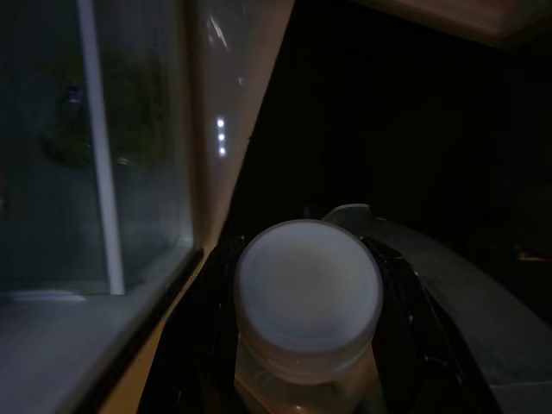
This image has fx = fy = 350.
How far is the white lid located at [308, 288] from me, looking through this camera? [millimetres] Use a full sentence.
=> The z-distance from the camera to the white lid located at [308, 288] is 79 mm.
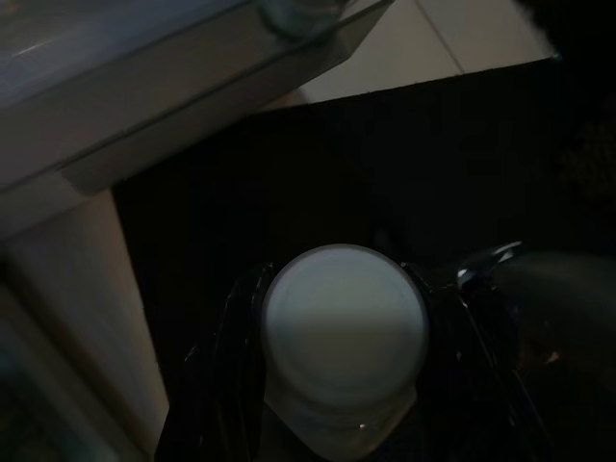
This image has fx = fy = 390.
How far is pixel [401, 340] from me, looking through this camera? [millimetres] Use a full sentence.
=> The z-distance from the camera to pixel [401, 340] is 78 mm.
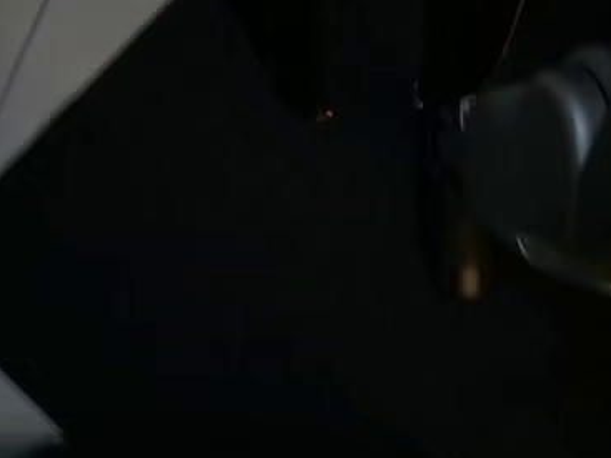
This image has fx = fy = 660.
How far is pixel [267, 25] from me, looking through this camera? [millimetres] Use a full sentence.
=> The z-distance from the camera to pixel [267, 25] is 85 mm.
